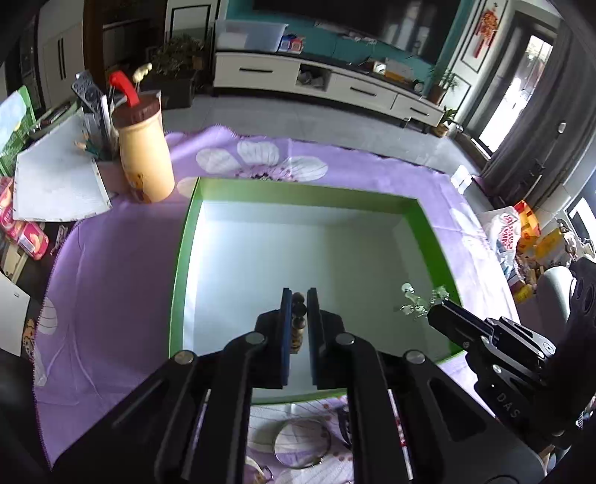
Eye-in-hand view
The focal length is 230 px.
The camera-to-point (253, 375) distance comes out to 6.5 cm.
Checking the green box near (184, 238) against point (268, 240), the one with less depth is the green box near (184, 238).
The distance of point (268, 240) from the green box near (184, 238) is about 11.4 cm.
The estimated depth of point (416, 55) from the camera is 138.9 cm.
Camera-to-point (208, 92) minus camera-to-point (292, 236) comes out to 112.8 cm.
